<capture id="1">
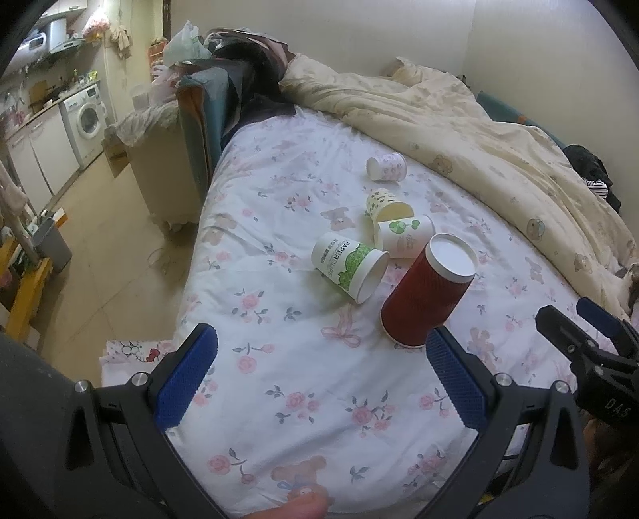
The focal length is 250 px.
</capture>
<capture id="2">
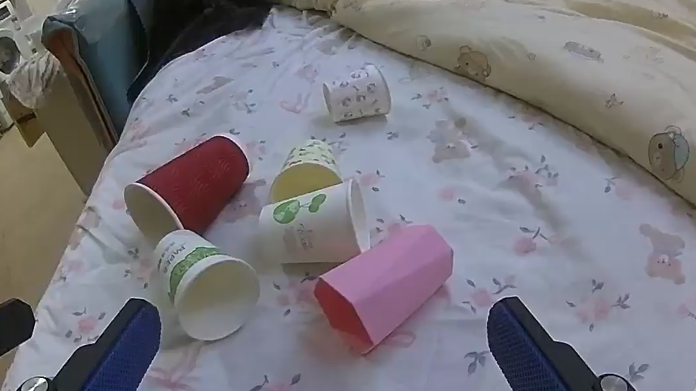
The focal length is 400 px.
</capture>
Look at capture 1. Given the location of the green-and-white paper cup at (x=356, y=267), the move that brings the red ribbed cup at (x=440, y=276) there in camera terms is 7.0 cm to the left, 0.6 cm up and 6.6 cm forward.
